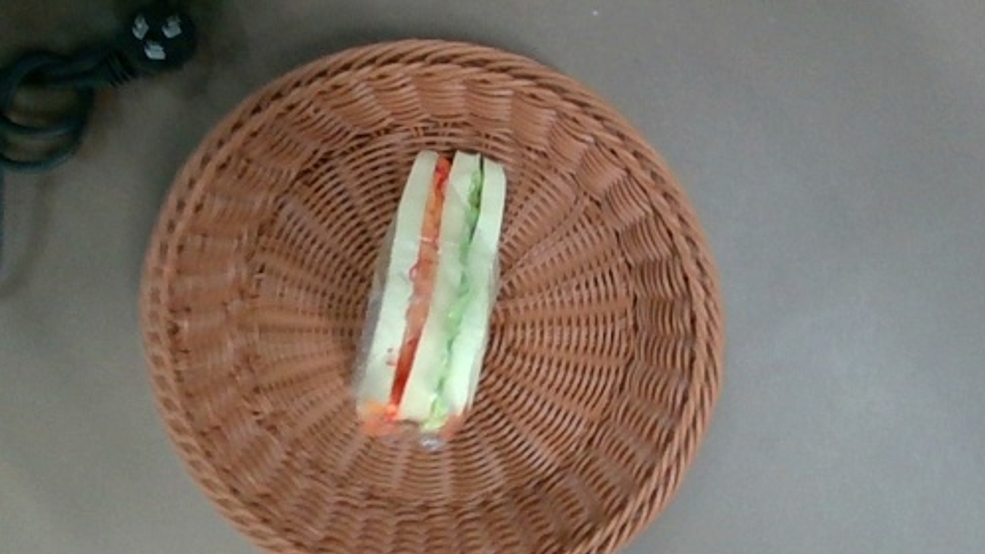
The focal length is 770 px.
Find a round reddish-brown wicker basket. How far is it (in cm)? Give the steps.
Position in the image: (254, 374)
Opposite edges: (192, 471), (671, 176)
Apparent size = √((671 - 192)² + (471 - 176)²) = 563 px
Real size ≈ 29.0 cm
Distance from the camera = focal length × real size / apparent size = 770 × 29.0 / 563 = 39.7 cm
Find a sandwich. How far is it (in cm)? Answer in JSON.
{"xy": [432, 293], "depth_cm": 34.1}
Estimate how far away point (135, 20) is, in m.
0.391
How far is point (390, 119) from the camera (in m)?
0.406
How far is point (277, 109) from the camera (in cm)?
36.9
